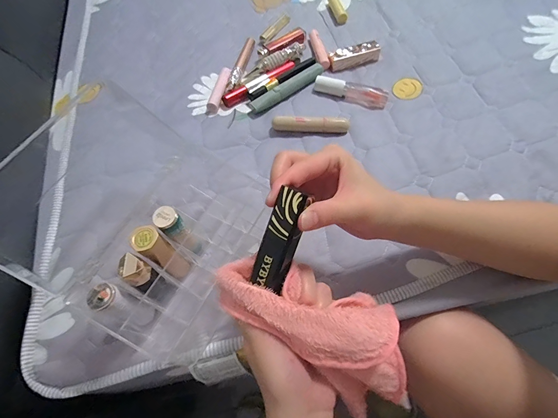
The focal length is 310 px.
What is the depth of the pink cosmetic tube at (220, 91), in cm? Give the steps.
Endpoints: (226, 67), (209, 115)
Physical size ≈ 7.6 cm
Size in pixels = √((226 - 209)² + (115 - 67)²) = 51 px
Distance from the camera = focal length × physical size / size in pixels = 310 × 7.6 / 51 = 46.2 cm
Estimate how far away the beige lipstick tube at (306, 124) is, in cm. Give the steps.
Endpoints: (272, 123), (350, 125)
Physical size ≈ 10.7 cm
Size in pixels = √((350 - 272)² + (125 - 123)²) = 78 px
Distance from the camera = focal length × physical size / size in pixels = 310 × 10.7 / 78 = 42.5 cm
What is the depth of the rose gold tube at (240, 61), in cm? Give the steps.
Endpoints: (254, 38), (228, 91)
Physical size ≈ 9.2 cm
Size in pixels = √((254 - 228)² + (91 - 38)²) = 59 px
Distance from the camera = focal length × physical size / size in pixels = 310 × 9.2 / 59 = 48.3 cm
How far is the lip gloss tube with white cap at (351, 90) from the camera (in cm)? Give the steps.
Endpoints: (314, 83), (387, 101)
Physical size ≈ 10.9 cm
Size in pixels = √((387 - 314)² + (101 - 83)²) = 75 px
Distance from the camera = focal length × physical size / size in pixels = 310 × 10.9 / 75 = 45.1 cm
